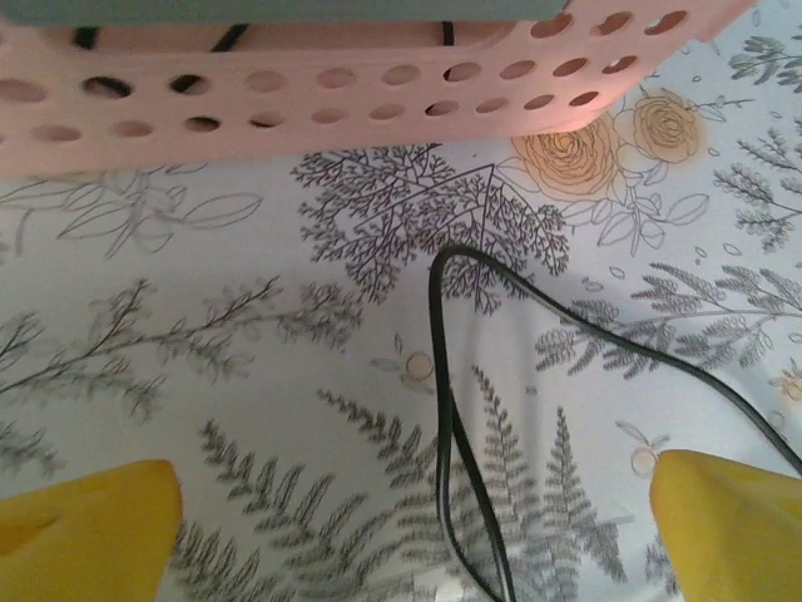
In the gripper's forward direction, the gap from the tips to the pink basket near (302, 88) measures 1.8 inches.
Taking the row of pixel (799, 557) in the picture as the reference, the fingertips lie above it.
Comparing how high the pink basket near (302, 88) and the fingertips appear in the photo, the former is higher.
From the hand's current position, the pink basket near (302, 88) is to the left.
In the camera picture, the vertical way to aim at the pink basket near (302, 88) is up.
